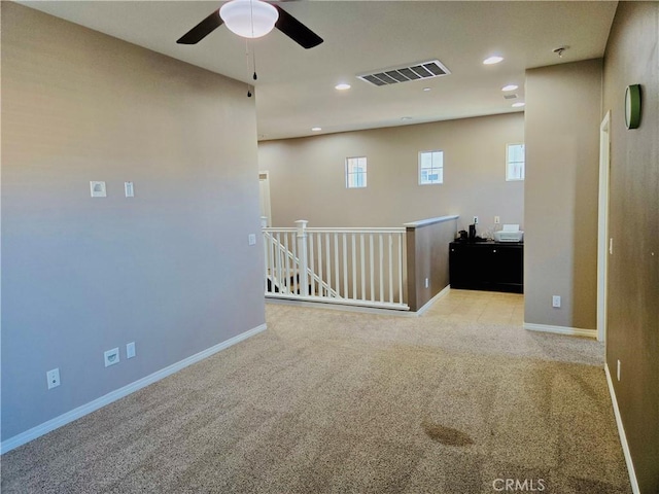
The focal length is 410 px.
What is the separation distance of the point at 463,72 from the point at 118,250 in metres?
3.69

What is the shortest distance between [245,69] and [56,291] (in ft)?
8.43

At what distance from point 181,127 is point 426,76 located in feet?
8.33

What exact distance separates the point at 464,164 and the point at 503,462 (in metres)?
5.50

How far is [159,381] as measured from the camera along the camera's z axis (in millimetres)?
3471

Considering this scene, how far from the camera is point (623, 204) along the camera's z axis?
2367 millimetres

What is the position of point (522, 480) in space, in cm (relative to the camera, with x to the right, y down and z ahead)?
(98, 118, 209)

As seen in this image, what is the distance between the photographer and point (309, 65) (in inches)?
152

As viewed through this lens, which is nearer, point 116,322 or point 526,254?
point 116,322

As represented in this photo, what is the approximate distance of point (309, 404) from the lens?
2.94 metres

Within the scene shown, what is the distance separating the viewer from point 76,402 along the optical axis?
9.57 feet

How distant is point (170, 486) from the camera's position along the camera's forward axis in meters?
2.14

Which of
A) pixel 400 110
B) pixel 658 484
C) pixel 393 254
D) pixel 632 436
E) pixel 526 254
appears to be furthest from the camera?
pixel 393 254

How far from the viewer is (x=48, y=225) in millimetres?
2725

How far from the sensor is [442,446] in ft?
7.87

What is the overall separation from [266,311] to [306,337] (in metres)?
1.30

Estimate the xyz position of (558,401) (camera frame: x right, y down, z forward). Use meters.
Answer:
(1.59, 1.08, 2.87)

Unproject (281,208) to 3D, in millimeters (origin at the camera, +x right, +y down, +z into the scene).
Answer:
(-1008, -813, 8680)

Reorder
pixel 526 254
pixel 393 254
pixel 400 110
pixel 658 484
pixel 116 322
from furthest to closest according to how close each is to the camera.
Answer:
pixel 393 254 → pixel 400 110 → pixel 526 254 → pixel 116 322 → pixel 658 484

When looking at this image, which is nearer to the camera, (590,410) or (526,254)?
(590,410)

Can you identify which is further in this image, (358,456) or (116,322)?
(116,322)

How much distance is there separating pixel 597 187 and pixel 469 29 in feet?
6.82

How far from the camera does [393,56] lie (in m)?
3.71
